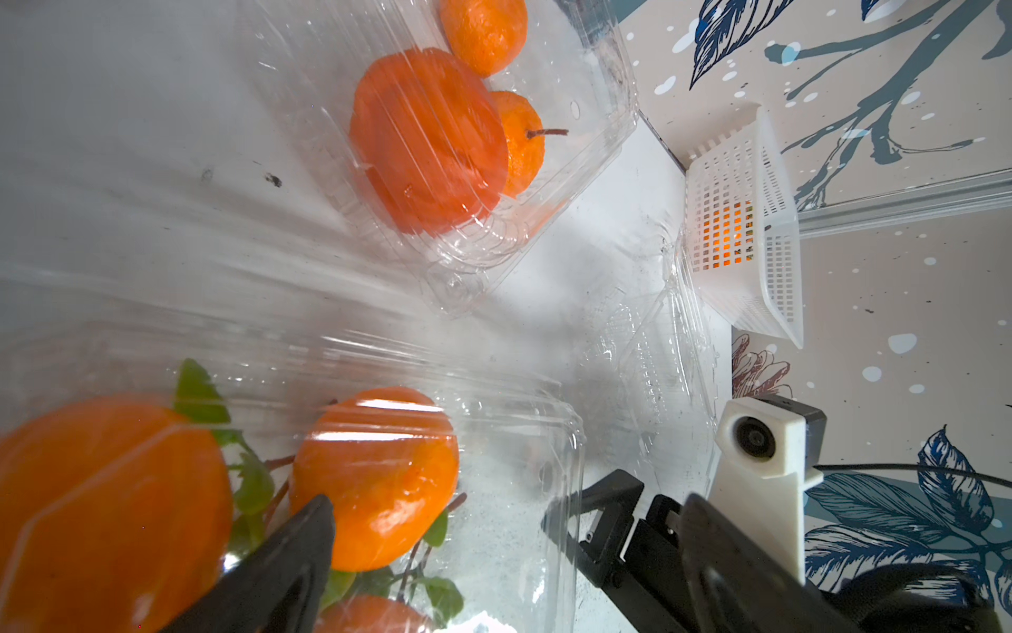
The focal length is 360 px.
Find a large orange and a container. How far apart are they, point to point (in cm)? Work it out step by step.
Large orange: pixel (427, 126), depth ≈ 14.6 cm
Container: pixel (398, 161), depth ≈ 14.8 cm
Gap in the image plane ≈ 1.8 cm
Depth gap = 14.8 - 14.6 = 0.2 cm
Straight-line distance = sqrt(gap in the image plane^2 + depth gap^2) = sqrt(1.8^2 + 0.2^2) = 1.8 cm
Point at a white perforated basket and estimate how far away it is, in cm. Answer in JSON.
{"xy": [739, 201], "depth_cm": 47.1}
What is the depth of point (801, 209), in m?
0.697
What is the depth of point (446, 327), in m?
0.224
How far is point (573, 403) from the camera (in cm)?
31.6
